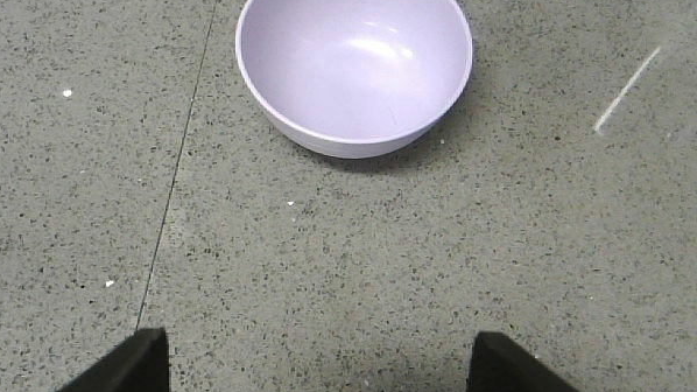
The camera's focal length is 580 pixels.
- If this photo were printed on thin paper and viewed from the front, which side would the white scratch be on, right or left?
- right
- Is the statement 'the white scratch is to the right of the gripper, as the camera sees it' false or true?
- true
